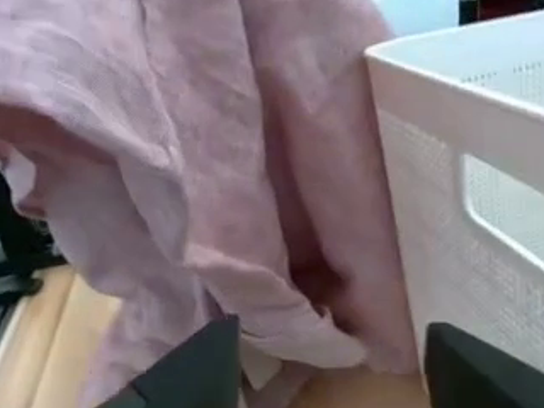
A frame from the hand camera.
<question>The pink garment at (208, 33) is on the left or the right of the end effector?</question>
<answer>left</answer>
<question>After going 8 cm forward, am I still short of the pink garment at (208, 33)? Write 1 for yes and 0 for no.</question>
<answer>1</answer>
